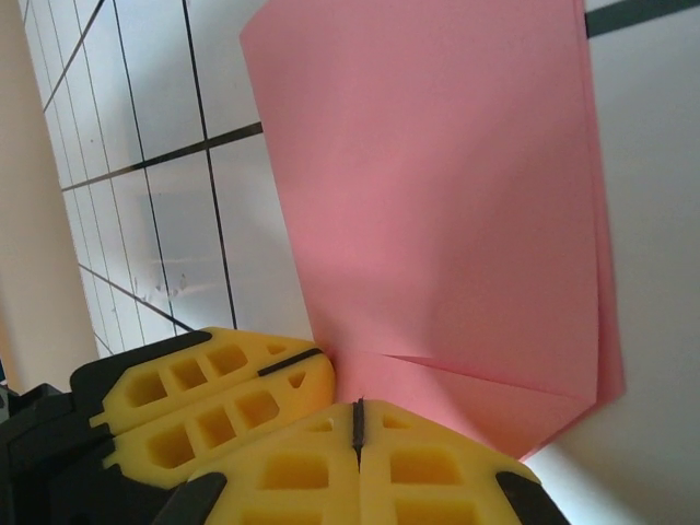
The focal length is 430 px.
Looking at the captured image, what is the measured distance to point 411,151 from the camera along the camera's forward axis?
100mm

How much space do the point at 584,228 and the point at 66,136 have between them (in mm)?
535

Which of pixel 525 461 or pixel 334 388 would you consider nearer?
pixel 525 461

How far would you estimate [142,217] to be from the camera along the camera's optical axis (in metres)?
0.29

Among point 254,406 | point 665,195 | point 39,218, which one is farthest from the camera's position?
point 39,218

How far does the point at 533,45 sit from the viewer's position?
74 millimetres

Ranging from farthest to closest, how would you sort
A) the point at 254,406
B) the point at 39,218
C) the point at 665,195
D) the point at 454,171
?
the point at 39,218
the point at 254,406
the point at 454,171
the point at 665,195

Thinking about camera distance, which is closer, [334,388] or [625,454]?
[625,454]

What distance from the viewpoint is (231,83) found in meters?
0.16

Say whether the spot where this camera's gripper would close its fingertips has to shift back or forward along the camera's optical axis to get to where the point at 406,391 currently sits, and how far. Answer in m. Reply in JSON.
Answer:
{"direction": "forward", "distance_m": 0.025}

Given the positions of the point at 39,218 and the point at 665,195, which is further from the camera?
the point at 39,218

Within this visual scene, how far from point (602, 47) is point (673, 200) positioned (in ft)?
0.09

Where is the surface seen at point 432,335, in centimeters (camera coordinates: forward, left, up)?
(10.6, -2.0, -1.7)

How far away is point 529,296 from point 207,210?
0.16m

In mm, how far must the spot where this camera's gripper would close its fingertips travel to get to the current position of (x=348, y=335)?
42

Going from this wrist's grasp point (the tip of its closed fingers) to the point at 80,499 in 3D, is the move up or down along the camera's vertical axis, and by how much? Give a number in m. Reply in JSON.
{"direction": "down", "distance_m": 0.020}

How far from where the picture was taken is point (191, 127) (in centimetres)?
19.5

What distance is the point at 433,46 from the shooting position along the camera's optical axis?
0.294 ft

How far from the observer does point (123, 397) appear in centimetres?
11.7

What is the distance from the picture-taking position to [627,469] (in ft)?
0.25

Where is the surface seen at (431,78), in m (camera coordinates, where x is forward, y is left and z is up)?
(0.092, -0.017, 0.040)

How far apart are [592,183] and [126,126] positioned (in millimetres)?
286

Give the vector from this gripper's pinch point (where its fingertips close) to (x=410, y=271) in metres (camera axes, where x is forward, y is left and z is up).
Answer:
(0.014, -0.013, 0.033)

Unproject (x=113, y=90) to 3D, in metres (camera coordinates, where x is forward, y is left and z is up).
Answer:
(0.284, 0.157, 0.117)

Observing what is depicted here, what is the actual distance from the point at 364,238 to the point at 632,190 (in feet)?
0.21

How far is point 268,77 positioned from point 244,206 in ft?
0.17

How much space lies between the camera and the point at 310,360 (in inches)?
5.31
